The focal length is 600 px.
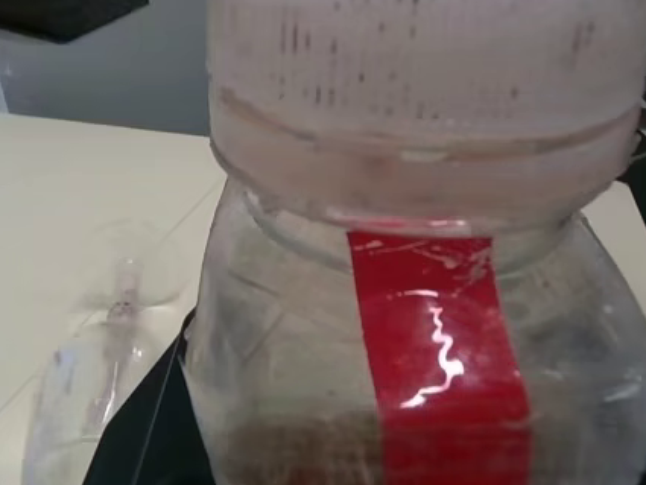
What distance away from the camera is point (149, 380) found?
0.07 m

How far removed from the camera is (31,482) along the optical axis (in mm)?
275

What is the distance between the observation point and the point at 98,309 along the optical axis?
15.67 inches

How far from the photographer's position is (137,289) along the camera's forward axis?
0.41 metres

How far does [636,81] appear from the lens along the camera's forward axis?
68 millimetres

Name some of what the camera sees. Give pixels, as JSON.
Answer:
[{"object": "red label strip", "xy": [441, 377]}, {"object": "wine glass", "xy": [90, 383]}, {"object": "cap", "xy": [441, 43]}]

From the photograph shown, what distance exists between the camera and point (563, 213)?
0.07m

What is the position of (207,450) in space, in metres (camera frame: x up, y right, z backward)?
(-0.022, -0.012, -0.062)

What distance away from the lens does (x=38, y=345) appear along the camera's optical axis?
37.1cm

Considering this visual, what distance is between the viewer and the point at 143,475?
2.39 inches
